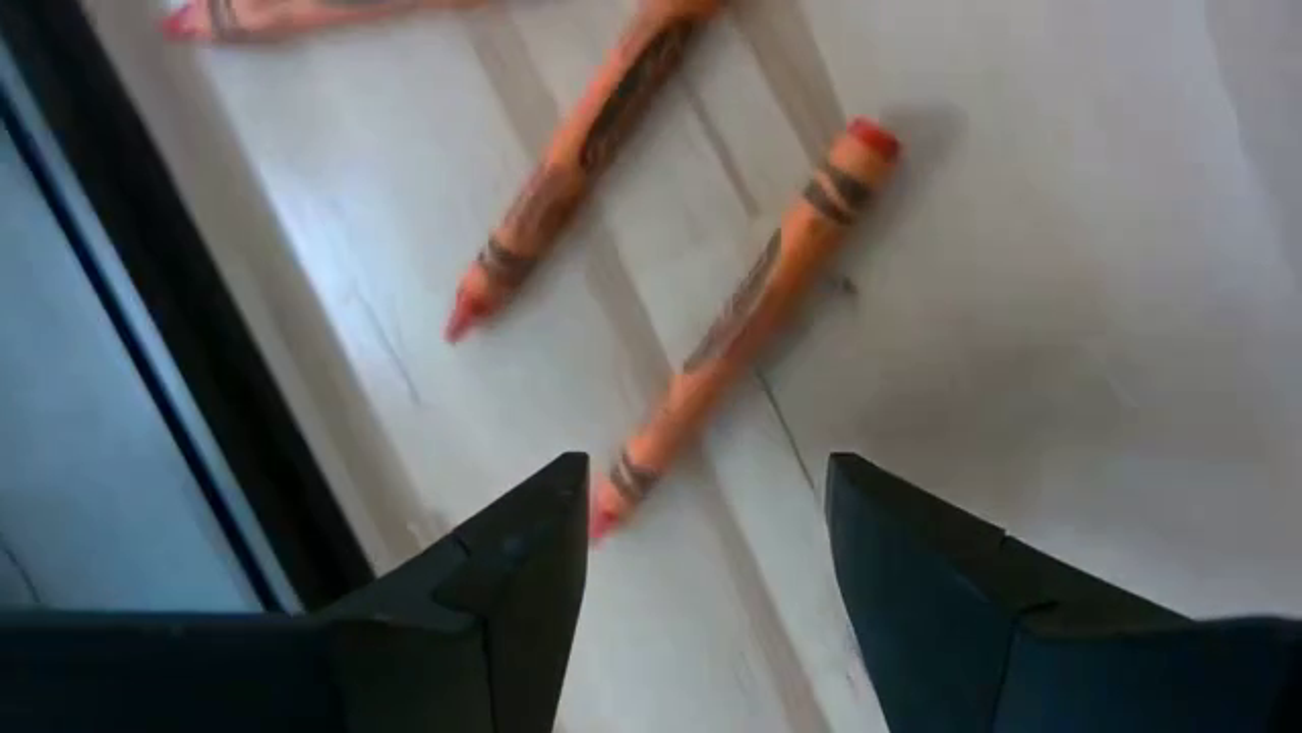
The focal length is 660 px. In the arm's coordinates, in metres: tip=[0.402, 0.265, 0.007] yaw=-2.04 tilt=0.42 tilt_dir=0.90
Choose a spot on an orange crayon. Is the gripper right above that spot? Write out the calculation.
Orange crayon: pixel (739, 326)
Where the gripper would land: (731, 468)
Offset right in the picture ≈ 0.002 m
Offset up in the picture ≈ 0.027 m
Picture right, in the arm's axes = (cos(yaw), sin(yaw)) = (cos(-2.04), sin(-2.04)) = (-0.452, -0.892)
Picture up, in the arm's axes = (-sin(yaw), cos(yaw)) = (0.892, -0.452)
Move = offset right * picture right + offset up * picture up = 0.002 * (-0.452, -0.892) + 0.027 * (0.892, -0.452) = (0.023, -0.014) m
Goal = tip + move = (0.402, 0.265) + (0.023, -0.014) = (0.425, 0.251) m
Length of the move = sqrt(0.023^2 + (-0.014)^2) = 0.027 m
Lined up (within 0.02 m)? 0.027 >= 0.02, so no
